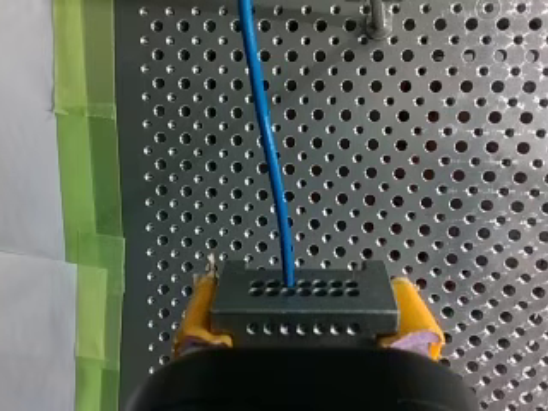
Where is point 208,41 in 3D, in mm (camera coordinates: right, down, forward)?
(-47, -118, 379)

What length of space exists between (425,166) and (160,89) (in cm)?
20.3

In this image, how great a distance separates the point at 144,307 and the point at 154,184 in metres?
0.102

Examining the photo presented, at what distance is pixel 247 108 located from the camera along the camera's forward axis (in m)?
0.380

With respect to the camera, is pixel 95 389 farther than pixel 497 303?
Yes

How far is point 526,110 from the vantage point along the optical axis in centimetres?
34.1

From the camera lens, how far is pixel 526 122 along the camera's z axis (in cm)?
34.4

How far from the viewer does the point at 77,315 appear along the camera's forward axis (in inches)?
17.18

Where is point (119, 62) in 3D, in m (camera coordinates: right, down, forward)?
(-0.116, -0.107, 0.396)

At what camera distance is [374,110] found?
363 millimetres

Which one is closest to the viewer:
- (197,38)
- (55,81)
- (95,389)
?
(197,38)

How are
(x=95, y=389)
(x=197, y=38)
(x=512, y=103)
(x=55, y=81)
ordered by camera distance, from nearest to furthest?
(x=512, y=103) < (x=197, y=38) < (x=55, y=81) < (x=95, y=389)

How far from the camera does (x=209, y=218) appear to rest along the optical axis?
0.402 m

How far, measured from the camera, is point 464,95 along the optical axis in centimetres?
34.8

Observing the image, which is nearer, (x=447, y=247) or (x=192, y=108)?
(x=447, y=247)

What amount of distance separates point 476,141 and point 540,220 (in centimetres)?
7.0

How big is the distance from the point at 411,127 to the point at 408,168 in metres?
0.029

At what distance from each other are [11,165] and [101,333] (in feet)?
0.507

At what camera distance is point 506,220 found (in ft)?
1.161

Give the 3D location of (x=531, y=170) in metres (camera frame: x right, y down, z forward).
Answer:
(0.175, -0.024, 0.345)

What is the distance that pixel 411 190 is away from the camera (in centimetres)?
36.7

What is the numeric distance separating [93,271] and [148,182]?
90mm
